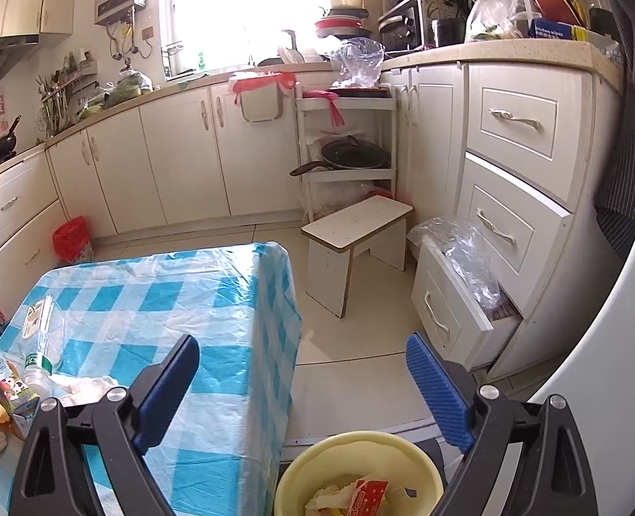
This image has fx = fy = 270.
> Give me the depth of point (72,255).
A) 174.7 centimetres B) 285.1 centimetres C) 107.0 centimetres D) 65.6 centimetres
C
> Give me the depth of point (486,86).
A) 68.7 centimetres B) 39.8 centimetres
B
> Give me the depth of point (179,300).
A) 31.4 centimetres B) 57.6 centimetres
A
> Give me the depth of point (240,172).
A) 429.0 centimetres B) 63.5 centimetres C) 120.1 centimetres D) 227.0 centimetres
C
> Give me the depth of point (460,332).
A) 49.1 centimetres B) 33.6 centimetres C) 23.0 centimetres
A
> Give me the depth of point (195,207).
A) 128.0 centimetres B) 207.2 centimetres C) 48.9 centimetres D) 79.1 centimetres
A
